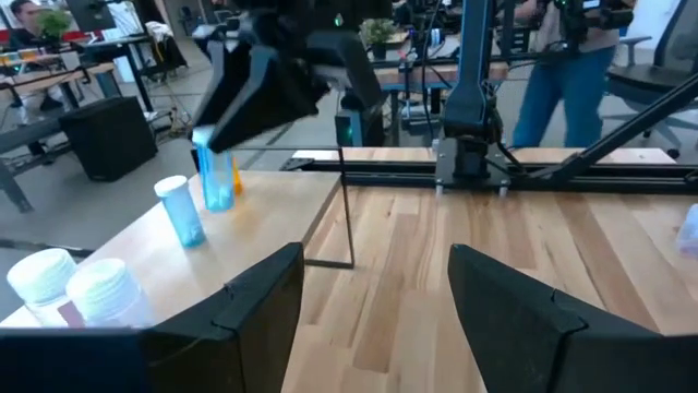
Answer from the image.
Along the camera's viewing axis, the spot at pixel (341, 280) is 1.6 feet out.
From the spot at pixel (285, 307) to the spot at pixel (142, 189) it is 10.1 feet.
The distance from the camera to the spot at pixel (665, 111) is 1.6 feet.
